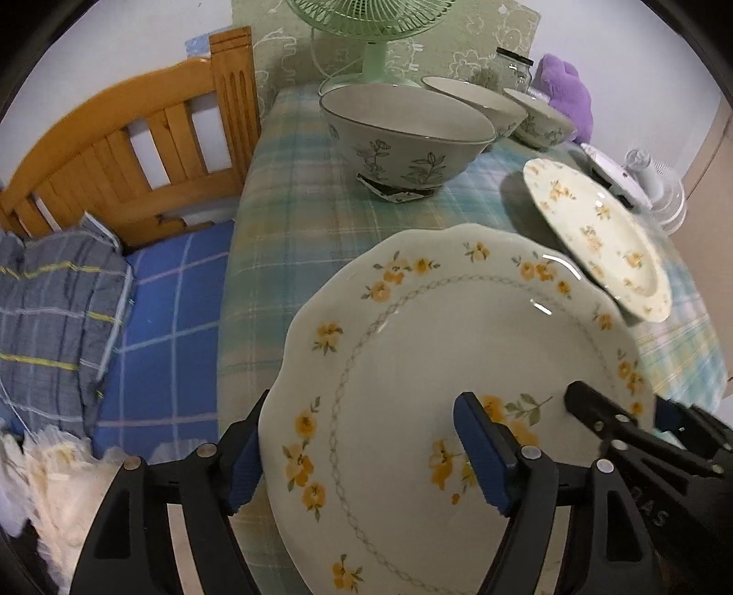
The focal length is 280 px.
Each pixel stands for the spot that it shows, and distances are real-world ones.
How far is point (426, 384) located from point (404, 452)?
1.32 inches

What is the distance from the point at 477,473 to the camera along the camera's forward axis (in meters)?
0.081

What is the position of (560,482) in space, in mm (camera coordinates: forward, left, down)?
(61, -59, 50)

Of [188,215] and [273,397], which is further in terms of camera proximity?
[188,215]

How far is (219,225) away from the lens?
55.6 cm

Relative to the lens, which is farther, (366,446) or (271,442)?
(366,446)

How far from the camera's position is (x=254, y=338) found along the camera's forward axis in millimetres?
140

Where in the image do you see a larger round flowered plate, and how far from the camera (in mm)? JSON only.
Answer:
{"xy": [595, 238], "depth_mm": 213}

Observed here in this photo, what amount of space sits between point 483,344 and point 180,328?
0.504 m

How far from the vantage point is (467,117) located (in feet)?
0.570

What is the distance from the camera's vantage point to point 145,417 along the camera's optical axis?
36.2 cm

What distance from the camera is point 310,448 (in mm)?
95

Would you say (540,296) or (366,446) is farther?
(540,296)

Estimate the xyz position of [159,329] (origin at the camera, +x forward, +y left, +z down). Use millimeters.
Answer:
(433, 406, 20)

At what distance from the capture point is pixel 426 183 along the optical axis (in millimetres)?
172

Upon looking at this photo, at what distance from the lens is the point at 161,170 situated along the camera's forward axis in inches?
17.11

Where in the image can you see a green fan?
[370, 27]

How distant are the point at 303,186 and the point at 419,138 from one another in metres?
0.110

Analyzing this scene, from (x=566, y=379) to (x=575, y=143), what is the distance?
60.9 centimetres
